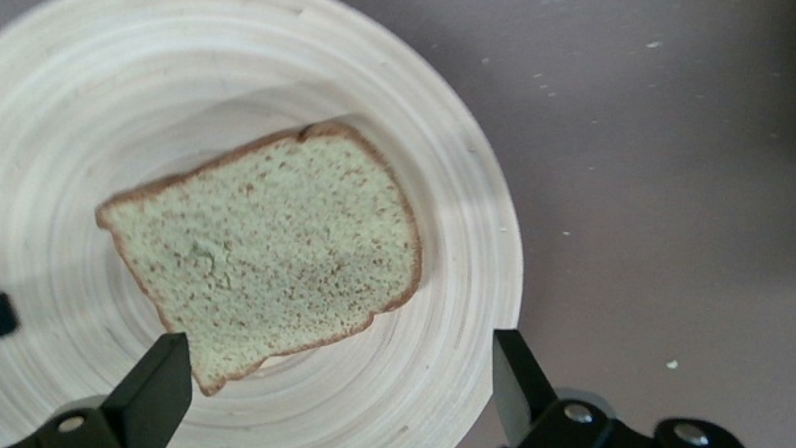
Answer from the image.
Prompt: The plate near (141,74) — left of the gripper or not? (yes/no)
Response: yes

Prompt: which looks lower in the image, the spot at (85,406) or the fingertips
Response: the spot at (85,406)

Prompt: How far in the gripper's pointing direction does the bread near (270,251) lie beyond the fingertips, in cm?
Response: 9.3

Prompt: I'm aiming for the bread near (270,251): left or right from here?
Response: left

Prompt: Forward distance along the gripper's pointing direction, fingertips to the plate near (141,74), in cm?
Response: 8.9

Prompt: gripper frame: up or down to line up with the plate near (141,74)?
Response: up

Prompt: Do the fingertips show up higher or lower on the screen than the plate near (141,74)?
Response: lower

